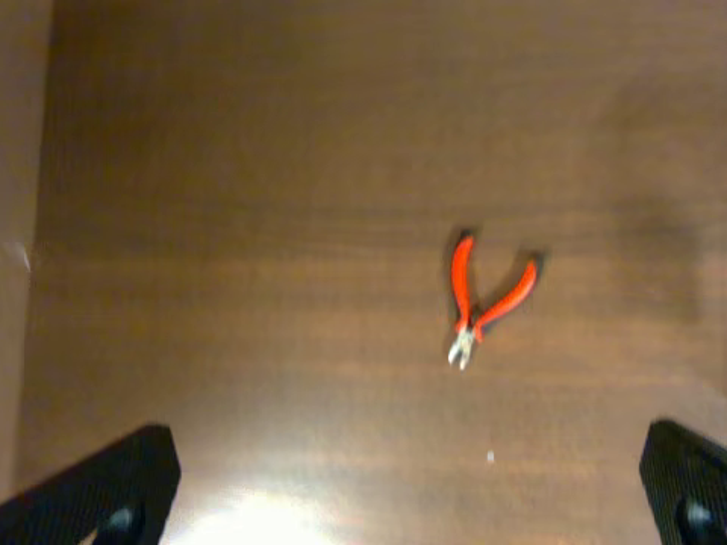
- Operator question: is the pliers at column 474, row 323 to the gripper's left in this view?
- No
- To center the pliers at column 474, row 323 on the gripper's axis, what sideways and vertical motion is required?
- 1.9 inches to the right, 5.6 inches down
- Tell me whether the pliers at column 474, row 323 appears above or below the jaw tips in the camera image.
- Above
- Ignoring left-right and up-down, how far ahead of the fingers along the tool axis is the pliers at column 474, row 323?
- 10.8 inches
